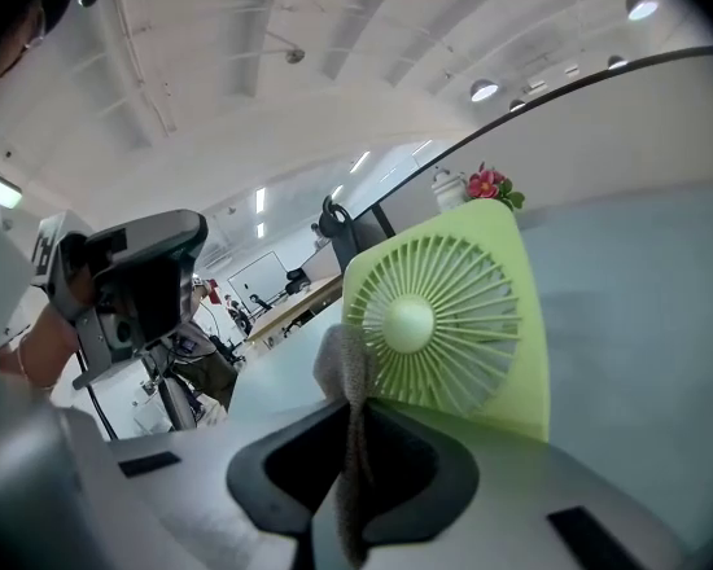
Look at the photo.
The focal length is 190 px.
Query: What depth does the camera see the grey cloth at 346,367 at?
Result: ~10.6 centimetres
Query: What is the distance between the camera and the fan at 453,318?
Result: ~9.2 centimetres
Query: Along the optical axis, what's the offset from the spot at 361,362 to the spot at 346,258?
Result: ~93.3 centimetres
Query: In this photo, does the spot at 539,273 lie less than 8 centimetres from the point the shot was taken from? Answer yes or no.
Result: no
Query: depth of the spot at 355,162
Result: ~465.1 centimetres
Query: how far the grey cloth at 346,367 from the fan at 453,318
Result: ~6.4 centimetres
